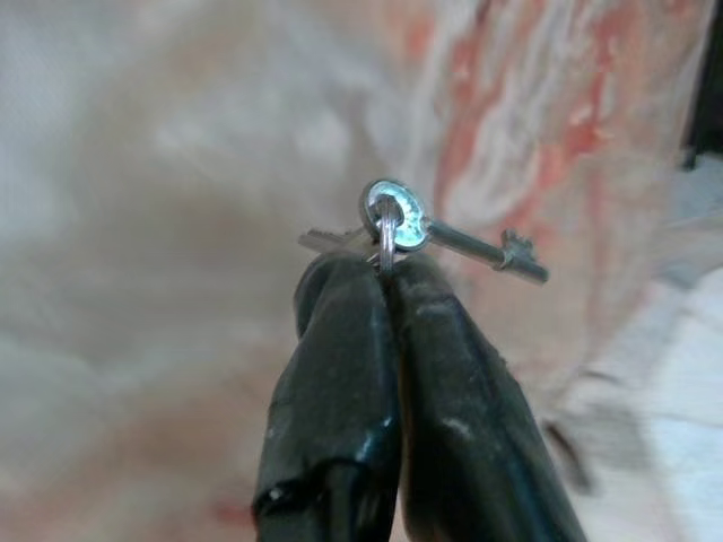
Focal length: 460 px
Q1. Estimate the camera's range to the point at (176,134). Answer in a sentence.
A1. The depth of the point at (176,134) is 5.7 inches.

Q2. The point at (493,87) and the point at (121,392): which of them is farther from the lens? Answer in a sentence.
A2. Between the point at (493,87) and the point at (121,392), the greater distance from the camera belongs to the point at (493,87).

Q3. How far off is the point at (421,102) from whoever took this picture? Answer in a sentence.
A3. The distance between the lens and the point at (421,102) is 7.9 inches.

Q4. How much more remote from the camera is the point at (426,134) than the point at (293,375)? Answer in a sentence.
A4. Seen from the camera, the point at (426,134) lies further off than the point at (293,375) by about 5.8 inches.

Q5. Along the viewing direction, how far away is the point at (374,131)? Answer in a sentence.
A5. Looking through the camera, the point at (374,131) is about 7.5 inches away.

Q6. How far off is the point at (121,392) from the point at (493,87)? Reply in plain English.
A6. Straight-line distance, the point at (493,87) to the point at (121,392): 8.4 inches.

